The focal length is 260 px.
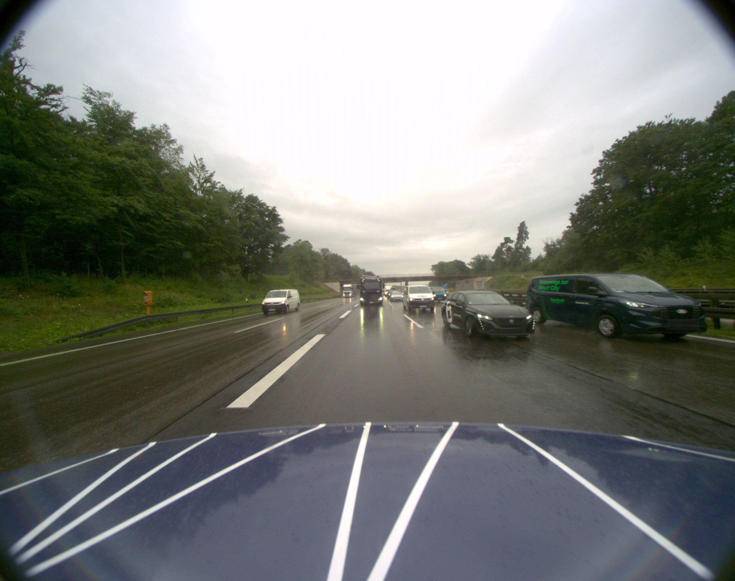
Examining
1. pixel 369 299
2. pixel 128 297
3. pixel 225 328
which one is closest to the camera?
pixel 225 328

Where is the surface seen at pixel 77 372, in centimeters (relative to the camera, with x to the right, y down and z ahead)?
(-696, 189, 616)

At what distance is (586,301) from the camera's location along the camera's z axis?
8.10m

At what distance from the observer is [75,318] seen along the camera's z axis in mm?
12510

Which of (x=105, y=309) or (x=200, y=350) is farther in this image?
(x=105, y=309)

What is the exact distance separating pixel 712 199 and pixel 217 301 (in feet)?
210

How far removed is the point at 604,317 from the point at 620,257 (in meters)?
52.1

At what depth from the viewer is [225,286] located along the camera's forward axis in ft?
99.9

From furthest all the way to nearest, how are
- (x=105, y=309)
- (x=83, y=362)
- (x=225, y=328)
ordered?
(x=105, y=309)
(x=225, y=328)
(x=83, y=362)

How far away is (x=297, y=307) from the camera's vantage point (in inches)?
899

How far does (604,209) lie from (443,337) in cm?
5691

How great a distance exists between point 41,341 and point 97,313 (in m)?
5.19

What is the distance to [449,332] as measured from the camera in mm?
9812

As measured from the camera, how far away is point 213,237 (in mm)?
26657

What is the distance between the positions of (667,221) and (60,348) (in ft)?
217

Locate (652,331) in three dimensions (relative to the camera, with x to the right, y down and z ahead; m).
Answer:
(7.91, 1.07, 7.20)

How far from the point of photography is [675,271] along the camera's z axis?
32386mm

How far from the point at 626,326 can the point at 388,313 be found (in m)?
12.9

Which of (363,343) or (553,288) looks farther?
(553,288)

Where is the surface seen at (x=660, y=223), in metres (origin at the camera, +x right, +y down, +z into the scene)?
(47.14, -11.36, 41.76)

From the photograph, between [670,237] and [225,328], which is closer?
[225,328]

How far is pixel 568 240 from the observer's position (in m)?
63.3

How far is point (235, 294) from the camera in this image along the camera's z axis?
29526mm
